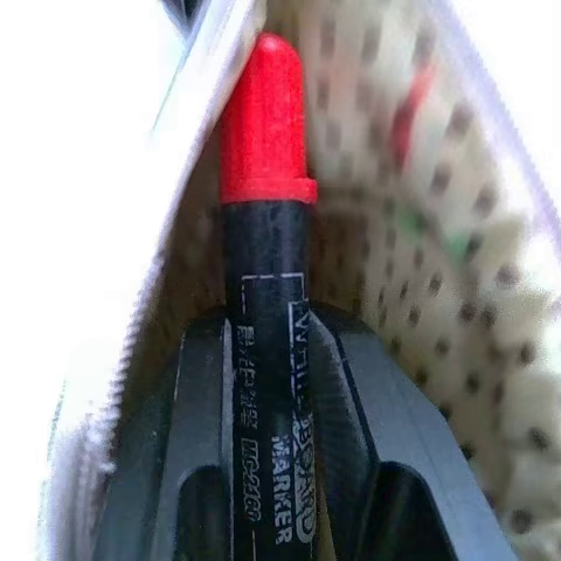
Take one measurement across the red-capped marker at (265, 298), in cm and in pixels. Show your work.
Real span ≈ 1.6 cm
Edges: (226, 298), (307, 298)
Apparent span = 307 - 226 = 81 px
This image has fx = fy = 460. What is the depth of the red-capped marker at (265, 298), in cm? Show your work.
Distance from the camera = focal length × real span / apparent span = 460 × 1.6 / 81 = 9.1 cm
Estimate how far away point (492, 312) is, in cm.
7.5
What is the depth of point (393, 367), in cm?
7.1
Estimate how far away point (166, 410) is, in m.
0.065
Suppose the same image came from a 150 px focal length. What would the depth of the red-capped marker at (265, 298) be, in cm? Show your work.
Distance from the camera = focal length × real span / apparent span = 150 × 1.6 / 81 = 3.0 cm
